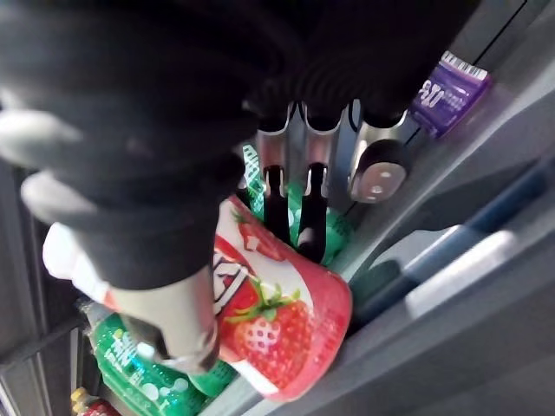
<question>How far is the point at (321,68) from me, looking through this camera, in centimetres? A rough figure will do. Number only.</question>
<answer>6</answer>
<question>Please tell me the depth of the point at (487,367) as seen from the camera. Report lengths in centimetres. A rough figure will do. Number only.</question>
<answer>6</answer>
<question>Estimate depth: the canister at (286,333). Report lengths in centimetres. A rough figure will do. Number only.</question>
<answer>9</answer>
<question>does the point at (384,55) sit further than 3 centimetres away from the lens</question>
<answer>yes</answer>
